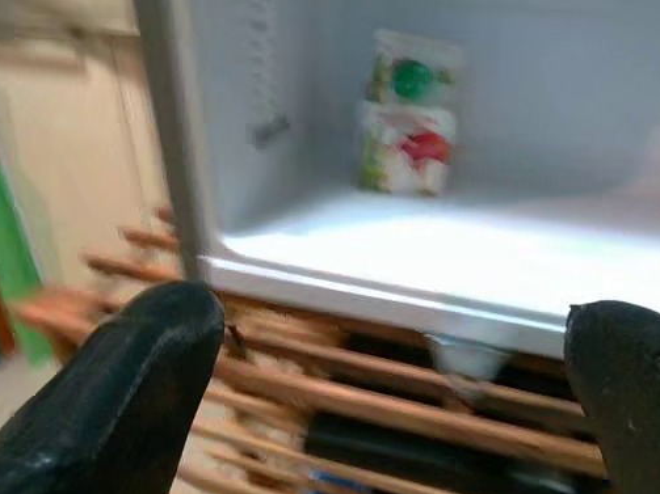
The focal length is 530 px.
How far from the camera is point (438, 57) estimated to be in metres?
0.40

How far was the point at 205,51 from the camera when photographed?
328 mm

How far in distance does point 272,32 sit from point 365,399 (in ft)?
0.87

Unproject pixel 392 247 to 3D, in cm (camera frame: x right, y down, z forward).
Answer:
(4.3, 0.0, 36.5)

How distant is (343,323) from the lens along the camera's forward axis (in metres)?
0.36

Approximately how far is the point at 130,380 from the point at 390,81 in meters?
0.37

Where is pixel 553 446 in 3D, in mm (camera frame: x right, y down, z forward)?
(117, 105, 272)

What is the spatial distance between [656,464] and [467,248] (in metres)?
0.30

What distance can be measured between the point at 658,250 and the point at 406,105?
20.7cm

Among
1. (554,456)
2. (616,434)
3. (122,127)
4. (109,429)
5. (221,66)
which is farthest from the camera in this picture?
(122,127)

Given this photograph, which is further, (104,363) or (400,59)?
(400,59)

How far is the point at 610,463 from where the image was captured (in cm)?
8.6

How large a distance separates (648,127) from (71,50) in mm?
786

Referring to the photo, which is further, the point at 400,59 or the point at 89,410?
the point at 400,59

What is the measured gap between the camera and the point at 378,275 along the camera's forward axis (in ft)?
1.11

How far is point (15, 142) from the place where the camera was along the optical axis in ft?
3.00

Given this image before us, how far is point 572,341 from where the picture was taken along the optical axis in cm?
9.7

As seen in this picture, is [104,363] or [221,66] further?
[221,66]

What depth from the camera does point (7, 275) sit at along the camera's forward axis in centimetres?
105.6

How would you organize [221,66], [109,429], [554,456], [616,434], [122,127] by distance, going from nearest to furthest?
1. [109,429]
2. [616,434]
3. [554,456]
4. [221,66]
5. [122,127]

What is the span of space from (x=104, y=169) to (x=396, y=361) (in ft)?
2.32

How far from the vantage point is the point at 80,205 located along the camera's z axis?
93.5 cm

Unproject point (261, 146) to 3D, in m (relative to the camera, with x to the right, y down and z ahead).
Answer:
(-0.051, -0.076, 0.407)
